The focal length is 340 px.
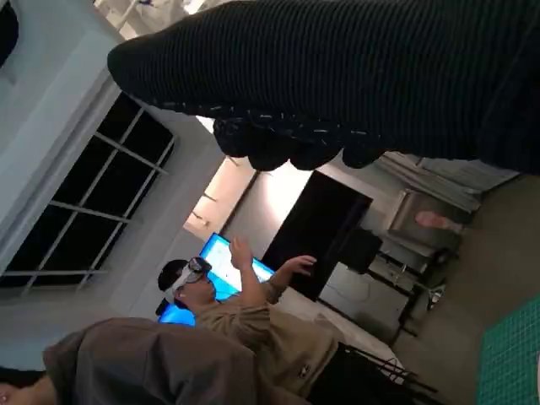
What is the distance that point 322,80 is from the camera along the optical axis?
0.220ft

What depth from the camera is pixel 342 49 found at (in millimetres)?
64

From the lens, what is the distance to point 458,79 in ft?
0.184

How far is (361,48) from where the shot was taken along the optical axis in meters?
0.063

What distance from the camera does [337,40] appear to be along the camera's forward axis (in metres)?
0.064

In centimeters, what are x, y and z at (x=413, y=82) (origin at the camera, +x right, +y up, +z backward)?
(2.6, 2.1, -6.0)

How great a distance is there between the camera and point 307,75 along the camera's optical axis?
0.068m

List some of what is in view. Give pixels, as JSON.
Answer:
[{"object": "headset", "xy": [196, 268]}]

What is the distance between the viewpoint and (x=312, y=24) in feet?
0.217

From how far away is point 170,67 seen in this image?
0.265 ft
